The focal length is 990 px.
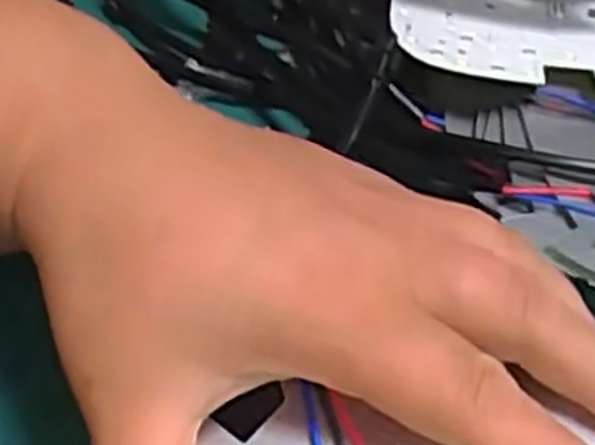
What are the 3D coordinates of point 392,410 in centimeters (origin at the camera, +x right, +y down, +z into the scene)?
(2.2, 4.3, 22.5)

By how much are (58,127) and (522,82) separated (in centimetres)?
16.2

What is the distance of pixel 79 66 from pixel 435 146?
129mm

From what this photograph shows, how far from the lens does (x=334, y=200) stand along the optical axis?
23.6 cm

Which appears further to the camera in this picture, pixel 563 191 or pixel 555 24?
pixel 555 24

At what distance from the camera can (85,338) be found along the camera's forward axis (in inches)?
9.07

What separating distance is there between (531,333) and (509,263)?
0.063 ft

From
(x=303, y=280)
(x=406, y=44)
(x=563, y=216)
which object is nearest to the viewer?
(x=303, y=280)

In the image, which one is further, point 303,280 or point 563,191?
point 563,191

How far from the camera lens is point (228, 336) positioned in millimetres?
221

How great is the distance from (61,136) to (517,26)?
7.32 inches

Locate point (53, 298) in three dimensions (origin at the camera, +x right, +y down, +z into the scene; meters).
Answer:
(-0.059, 0.018, 0.239)

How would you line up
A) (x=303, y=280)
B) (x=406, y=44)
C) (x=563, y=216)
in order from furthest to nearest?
1. (x=406, y=44)
2. (x=563, y=216)
3. (x=303, y=280)

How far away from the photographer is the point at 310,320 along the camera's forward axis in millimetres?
219

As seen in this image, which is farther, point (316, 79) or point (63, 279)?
point (316, 79)

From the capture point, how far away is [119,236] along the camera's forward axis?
0.750 feet

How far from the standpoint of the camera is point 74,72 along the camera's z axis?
0.253 m

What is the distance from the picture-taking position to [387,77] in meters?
0.350

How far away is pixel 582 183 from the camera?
32.0 centimetres

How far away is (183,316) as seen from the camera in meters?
0.220

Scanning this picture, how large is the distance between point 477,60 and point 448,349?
0.483 ft

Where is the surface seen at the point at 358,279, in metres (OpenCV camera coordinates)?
(0.014, 0.013, 0.222)
